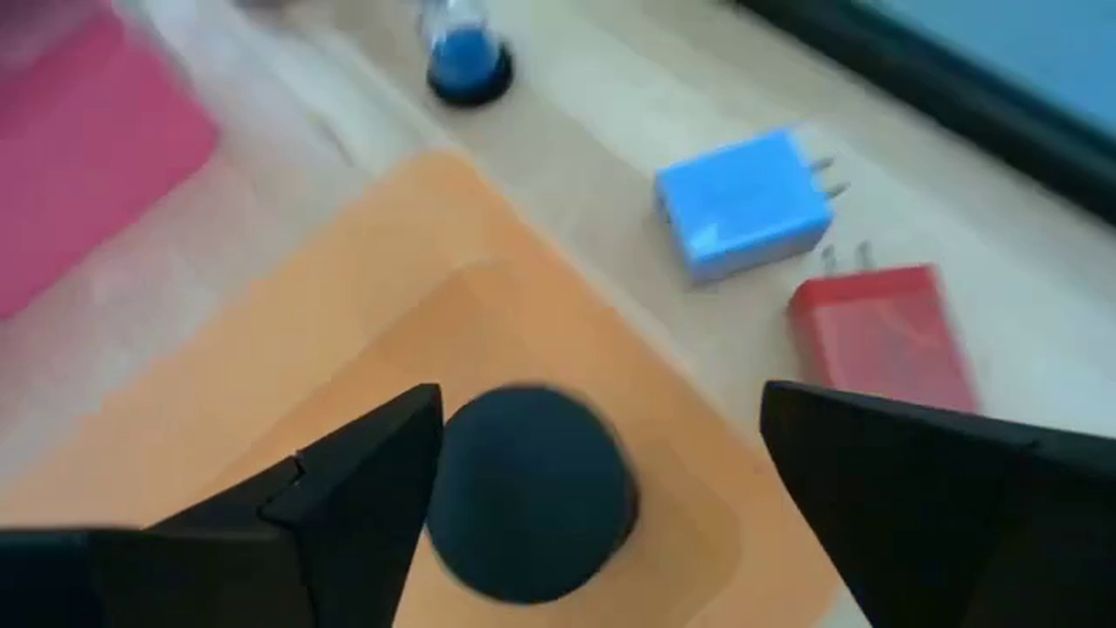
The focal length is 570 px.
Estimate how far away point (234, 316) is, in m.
0.270
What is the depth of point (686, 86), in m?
0.273
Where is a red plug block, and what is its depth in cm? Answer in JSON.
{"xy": [876, 337], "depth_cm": 19.3}
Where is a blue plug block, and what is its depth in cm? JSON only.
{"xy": [745, 201], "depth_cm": 21.8}
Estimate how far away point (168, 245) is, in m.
0.293
